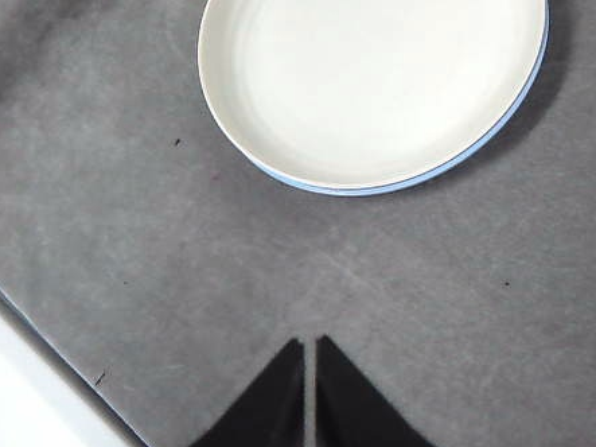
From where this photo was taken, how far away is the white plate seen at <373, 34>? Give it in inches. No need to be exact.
Approx. 15 in.

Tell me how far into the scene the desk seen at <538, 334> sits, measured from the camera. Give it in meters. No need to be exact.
Approx. 0.30 m.

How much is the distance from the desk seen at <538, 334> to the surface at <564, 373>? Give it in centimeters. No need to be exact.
Approx. 2 cm.

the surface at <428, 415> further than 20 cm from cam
Yep.

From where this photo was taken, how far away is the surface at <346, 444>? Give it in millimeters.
Approx. 83 mm.

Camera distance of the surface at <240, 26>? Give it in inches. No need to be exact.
Approx. 16 in.

